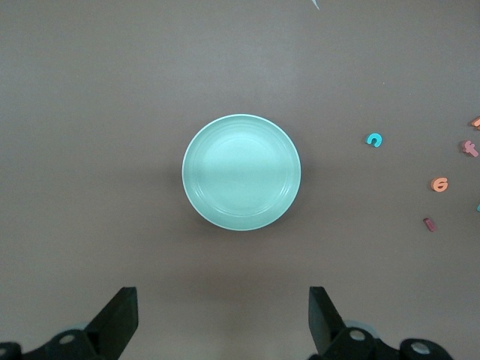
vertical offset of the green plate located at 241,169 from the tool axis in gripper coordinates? up by 5.7 centimeters
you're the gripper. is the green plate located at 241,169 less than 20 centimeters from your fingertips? no
